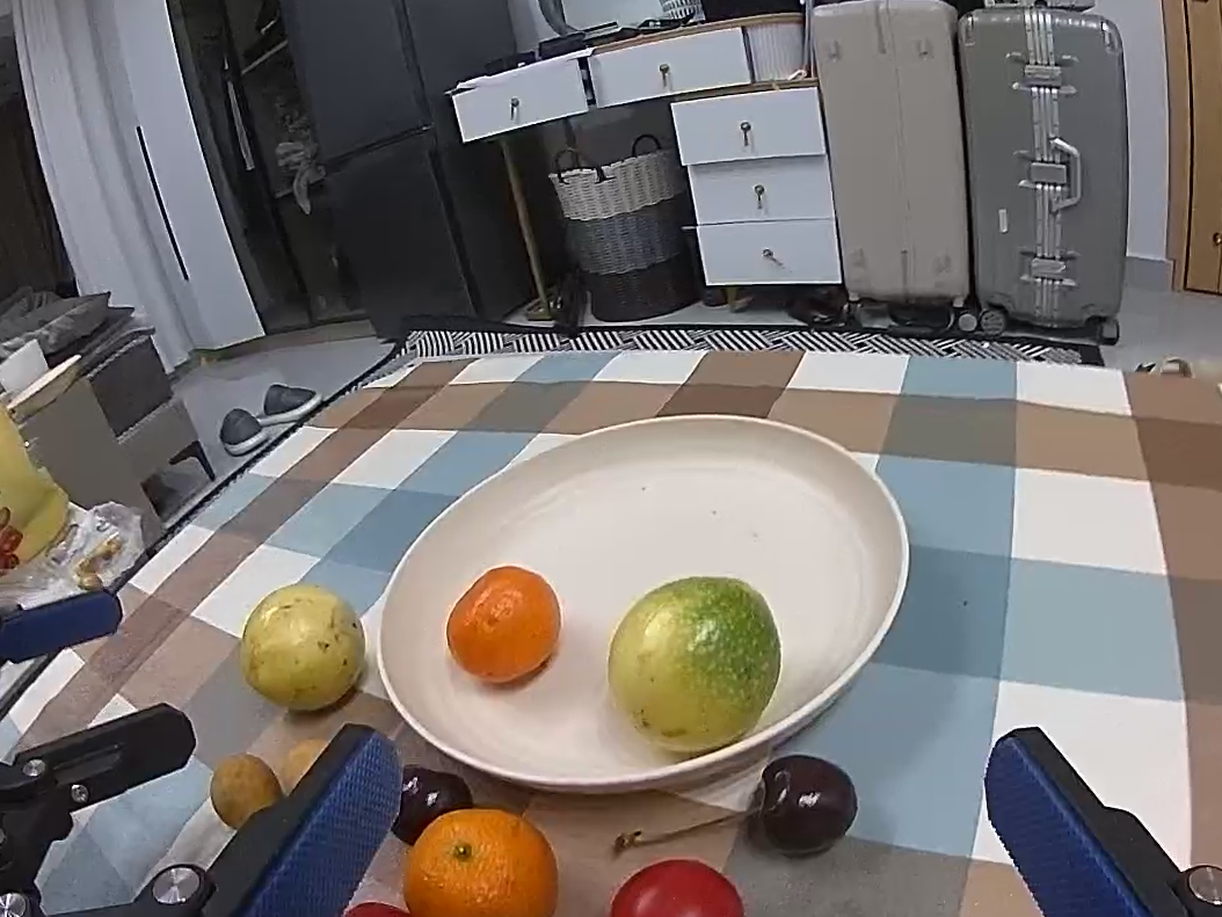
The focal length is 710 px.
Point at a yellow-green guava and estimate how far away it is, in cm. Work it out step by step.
Position in the image: (693, 664)
Edge pixels: (611, 693), (778, 637)
Size in pixels = √((778 - 611)² + (693 - 637)²) = 176 px
True size ≈ 5.1 cm
Depth = focal length · true size / size in pixels = 710 · 5.1 / 176 = 20.6 cm
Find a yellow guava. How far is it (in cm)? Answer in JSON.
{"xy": [302, 648], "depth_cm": 22.9}
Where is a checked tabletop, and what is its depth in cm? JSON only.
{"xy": [1180, 548], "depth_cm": 24.1}
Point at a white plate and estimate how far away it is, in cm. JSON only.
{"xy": [844, 479], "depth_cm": 28.3}
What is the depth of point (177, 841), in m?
0.206
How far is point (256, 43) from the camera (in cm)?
167.1
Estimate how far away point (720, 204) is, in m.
1.552
